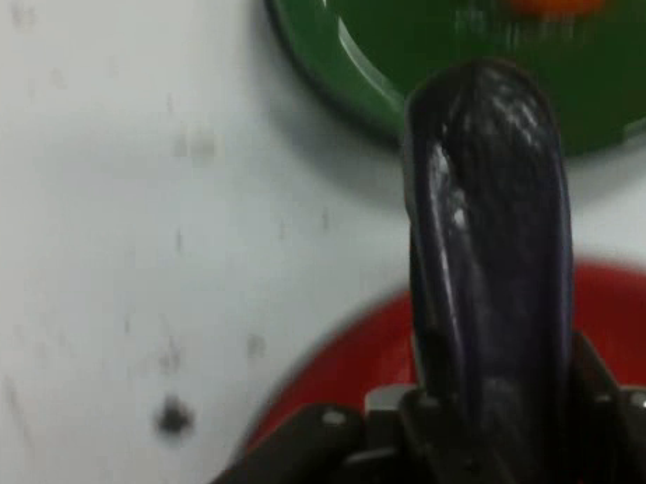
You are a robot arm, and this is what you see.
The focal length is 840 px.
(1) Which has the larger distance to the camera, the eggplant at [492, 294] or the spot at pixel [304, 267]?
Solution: the spot at pixel [304, 267]
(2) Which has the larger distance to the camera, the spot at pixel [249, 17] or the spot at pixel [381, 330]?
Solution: the spot at pixel [249, 17]
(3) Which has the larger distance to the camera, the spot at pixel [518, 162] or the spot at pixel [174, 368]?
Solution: the spot at pixel [174, 368]
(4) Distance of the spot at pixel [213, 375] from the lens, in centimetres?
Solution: 34.4 cm
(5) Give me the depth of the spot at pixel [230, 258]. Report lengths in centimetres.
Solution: 36.1 cm
